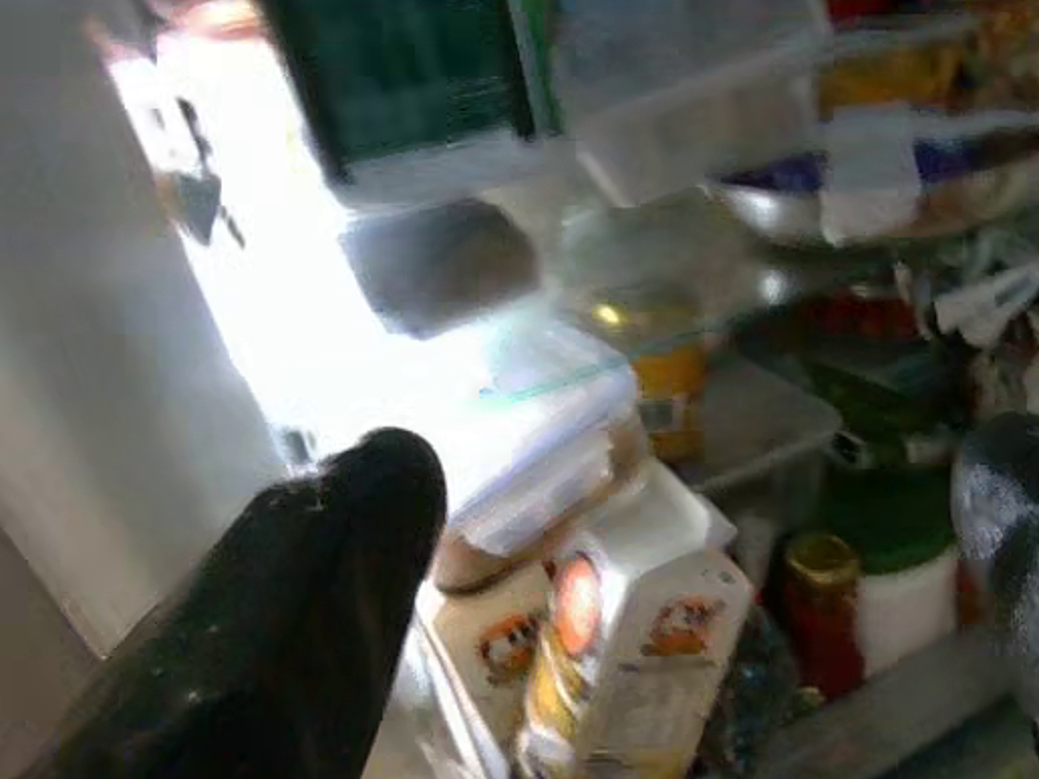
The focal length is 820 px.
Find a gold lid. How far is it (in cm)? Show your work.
Pixel: (826, 562)
Endpoints: (786, 561), (858, 561)
Size in pixels = 858 - 786 = 72 px
Real size ~ 3.8 cm
Distance = focal length * real size / size in pixels = 820 * 3.8 / 72 = 43.3 cm
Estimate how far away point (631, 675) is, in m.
0.374
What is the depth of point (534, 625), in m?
0.443
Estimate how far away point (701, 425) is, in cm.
47.2
